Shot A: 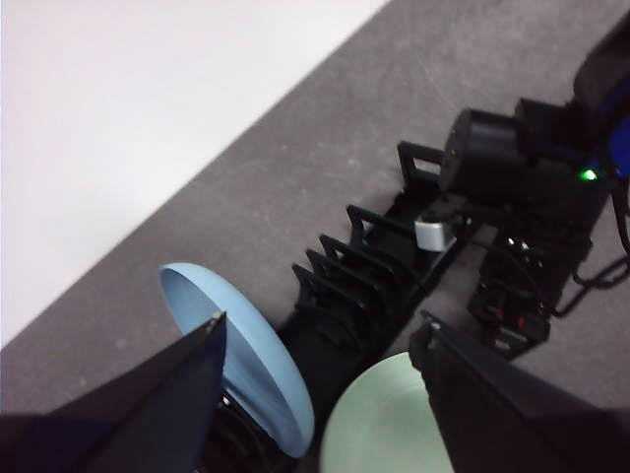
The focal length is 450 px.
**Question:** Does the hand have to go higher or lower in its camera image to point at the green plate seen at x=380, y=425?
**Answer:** Down.

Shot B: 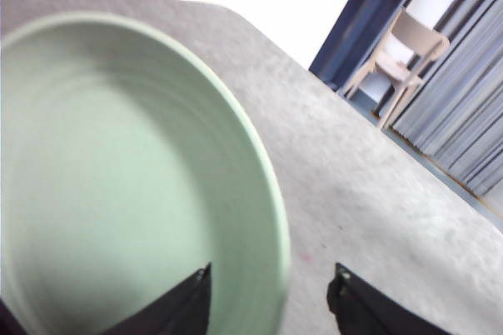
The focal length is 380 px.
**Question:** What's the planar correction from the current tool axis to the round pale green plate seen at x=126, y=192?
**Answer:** Left by 3 in, then up by 0 in.

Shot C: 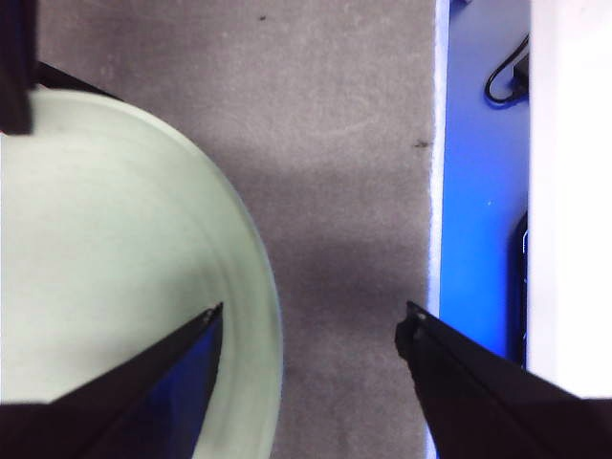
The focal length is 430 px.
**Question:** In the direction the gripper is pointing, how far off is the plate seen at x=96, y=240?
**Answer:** 1 in.

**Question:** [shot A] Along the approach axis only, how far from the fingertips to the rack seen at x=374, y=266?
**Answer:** 12 in.

